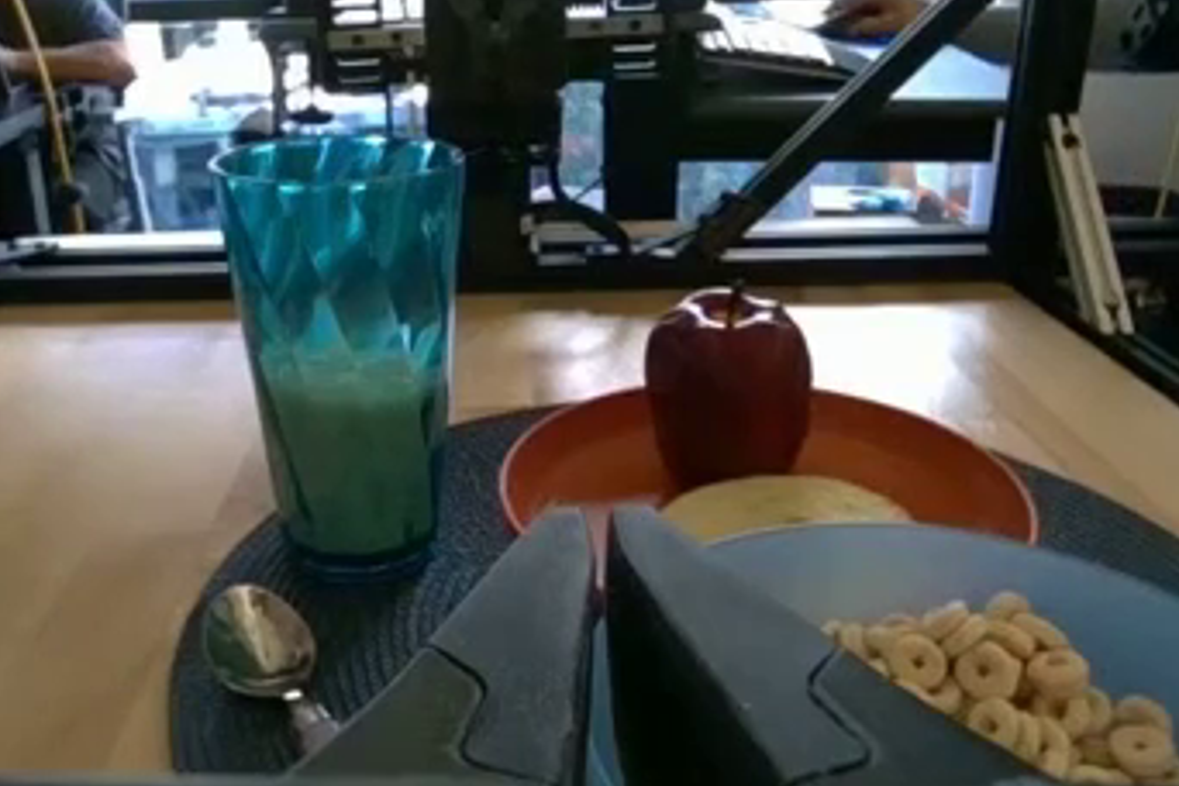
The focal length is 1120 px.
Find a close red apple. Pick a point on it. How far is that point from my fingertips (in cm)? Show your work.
Where the fingertips would meet: pixel (590, 548), depth ≈ 11.0 cm
Close red apple: pixel (725, 353), depth ≈ 43.7 cm
Forward = object depth − fingertip depth = 43.7 − 11.0 = 32.7 cm
Right of the fingertips ≈ 8.3 cm
Down from the fingertips ≈ -1.9 cm
Straight-line distance = √(forward² + right² + down²) = √(32.7² + 8.3² + (-1.9)²) = 33.8 cm
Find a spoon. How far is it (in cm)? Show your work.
Position in the image: (256, 639)
Edges: (246, 694), (307, 633)
Size in the image = √((307 − 246)² + (694 − 633)²) = 86 px
Actual size ≈ 2.8 cm
Distance = focal length × actual size / size in the image = 1120 × 2.8 / 86 = 36.5 cm
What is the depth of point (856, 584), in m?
0.322
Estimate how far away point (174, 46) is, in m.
3.442
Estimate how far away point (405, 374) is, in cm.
40.4
